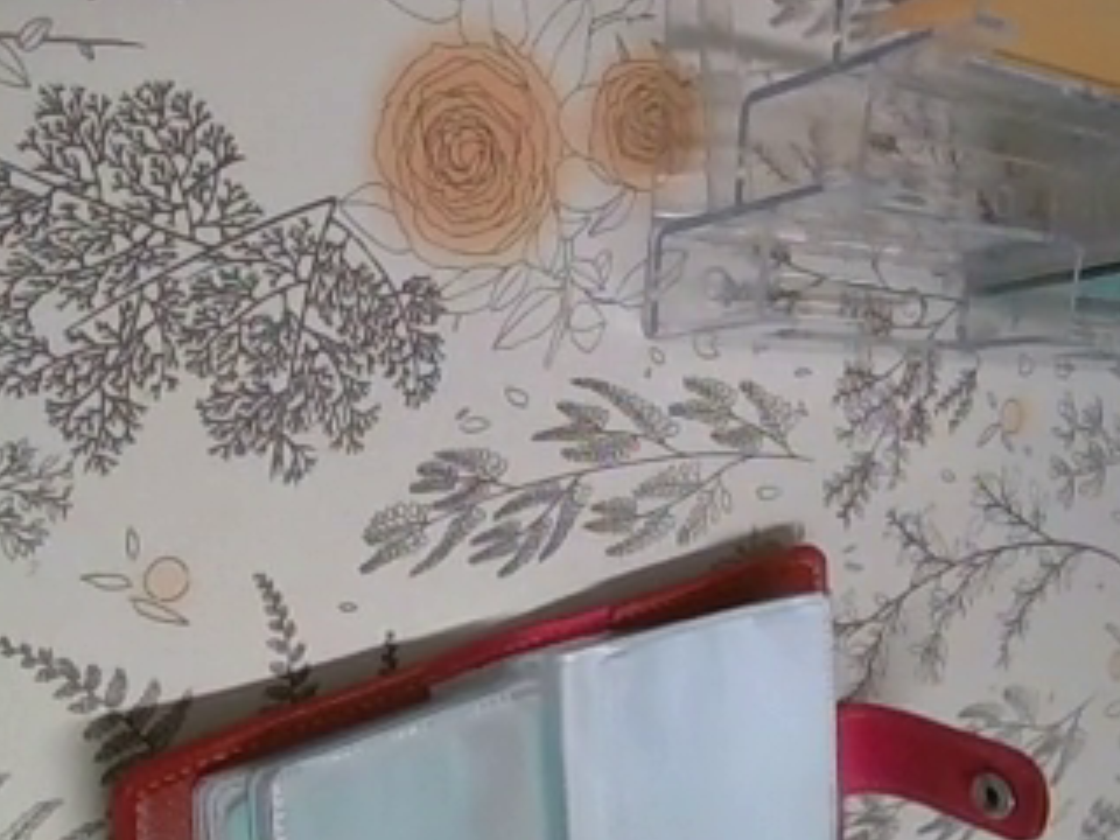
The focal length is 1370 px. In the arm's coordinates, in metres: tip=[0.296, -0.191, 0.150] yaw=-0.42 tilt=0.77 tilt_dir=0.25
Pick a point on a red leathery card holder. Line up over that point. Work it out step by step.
Red leathery card holder: pixel (897, 754)
Spot straight below the gripper: (14, 520)
Gap right in the image: about 0.185 m
Gap up in the image: about -0.072 m
Image right, in the arm's axes = (cos(yaw), sin(yaw)) = (cos(-0.42), sin(-0.42)) = (0.913, -0.408)
Image up, in the arm's axes = (-sin(yaw), cos(yaw)) = (0.408, 0.913)
Move = gap right * image right + gap up * image up = 0.185 * (0.913, -0.408) + (-0.072) * (0.408, 0.913) = (0.140, -0.141) m
Goal = tip + move = (0.296, -0.191) + (0.140, -0.141) = (0.436, -0.332) m
Length of the move = sqrt(0.140^2 + (-0.141)^2) = 0.199 m
Lined up before the move (within 0.02 m)? 0.199 >= 0.02, so no
